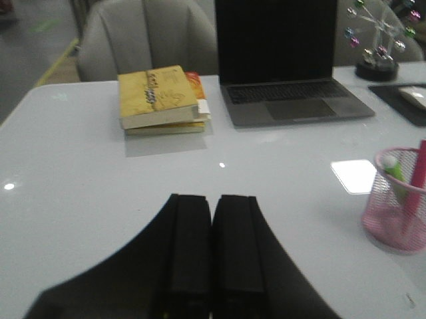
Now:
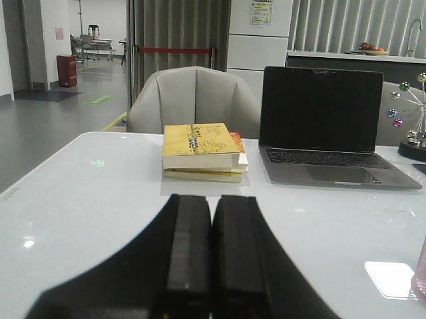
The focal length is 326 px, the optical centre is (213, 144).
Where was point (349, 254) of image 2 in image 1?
[306, 197]
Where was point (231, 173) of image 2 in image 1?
[193, 124]
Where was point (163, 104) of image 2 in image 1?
[113, 41]
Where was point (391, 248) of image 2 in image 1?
[344, 185]
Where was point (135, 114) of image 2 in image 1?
[84, 57]
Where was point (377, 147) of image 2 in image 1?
[335, 69]
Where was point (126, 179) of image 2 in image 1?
[87, 142]
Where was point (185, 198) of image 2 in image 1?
on the gripper
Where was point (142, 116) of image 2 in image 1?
[92, 58]
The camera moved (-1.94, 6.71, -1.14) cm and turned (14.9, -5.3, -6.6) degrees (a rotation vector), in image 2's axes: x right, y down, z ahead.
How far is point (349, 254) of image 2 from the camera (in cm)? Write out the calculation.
Same point in image 1: (306, 197)
Lens distortion: small
With the camera's turn undone = (306, 197) rotated by (-14.9, 5.3, 6.6) degrees = (337, 307)
Parallax in y = 307 − 254 = 53 px
Pixels from centre = 307 − 144 = 163 px
Depth = (focal length × move down − pixels from centre × move ahead) / parallax = (326 × 6.71 − 163 × (-1.14)) / 53 = (2187.46 − (-185.82)) / 53 = 2373.28 / 53 = 44.8 cm
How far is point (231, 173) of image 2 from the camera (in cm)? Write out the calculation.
Same point in image 1: (193, 124)
Lens distortion: small
With the camera's turn undone = (193, 124) rotated by (-14.9, 5.3, 6.6) degrees = (221, 209)
Parallax in y = 209 − 173 = 36 px
Pixels from centre = 209 − 144 = 65 px
Depth = (focal length × move down − pixels from centre × move ahead) / parallax = (326 × 6.71 − 65 × (-1.14)) / 36 = (2187.46 − (-74.1)) / 36 = 2261.56 / 36 = 62.8 cm
